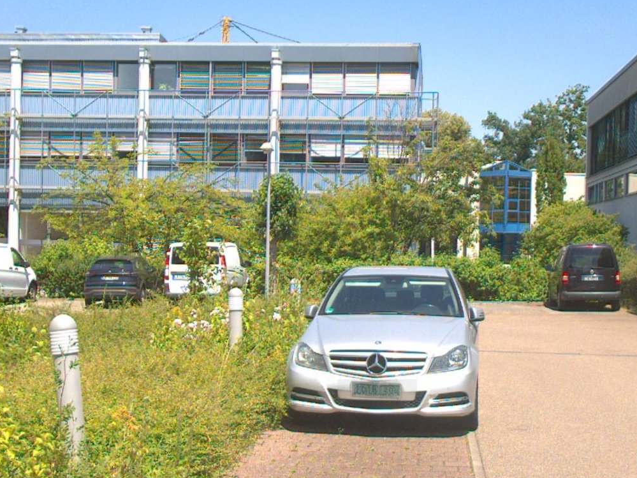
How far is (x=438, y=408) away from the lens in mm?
8943

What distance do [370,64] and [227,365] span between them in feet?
123

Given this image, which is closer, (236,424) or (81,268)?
(236,424)

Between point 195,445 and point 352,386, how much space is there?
7.65 feet

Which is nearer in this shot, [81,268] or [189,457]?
[189,457]

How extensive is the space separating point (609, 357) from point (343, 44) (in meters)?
32.9

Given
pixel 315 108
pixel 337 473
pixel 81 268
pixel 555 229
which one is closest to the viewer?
pixel 337 473

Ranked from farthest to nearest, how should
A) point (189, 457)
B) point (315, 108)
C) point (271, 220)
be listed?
1. point (315, 108)
2. point (271, 220)
3. point (189, 457)

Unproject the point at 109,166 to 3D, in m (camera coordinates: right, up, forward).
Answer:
(-7.84, 2.61, 38.73)

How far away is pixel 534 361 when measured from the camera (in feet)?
51.6

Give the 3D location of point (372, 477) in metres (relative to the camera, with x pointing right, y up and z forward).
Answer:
(0.39, -1.64, 7.40)

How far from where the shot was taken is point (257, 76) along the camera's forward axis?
47.0 metres

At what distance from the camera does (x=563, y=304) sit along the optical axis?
2953cm

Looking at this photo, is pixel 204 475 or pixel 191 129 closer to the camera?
pixel 204 475

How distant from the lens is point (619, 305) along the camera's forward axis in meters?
29.6

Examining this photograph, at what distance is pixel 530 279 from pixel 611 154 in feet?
62.7

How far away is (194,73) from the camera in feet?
162

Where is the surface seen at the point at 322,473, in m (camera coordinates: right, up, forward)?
(0.03, -1.65, 7.62)

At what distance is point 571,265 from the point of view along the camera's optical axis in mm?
29358

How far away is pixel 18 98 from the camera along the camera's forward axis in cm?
4696

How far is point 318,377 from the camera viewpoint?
30.0 feet

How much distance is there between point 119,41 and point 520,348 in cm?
4092

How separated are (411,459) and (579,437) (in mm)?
1931
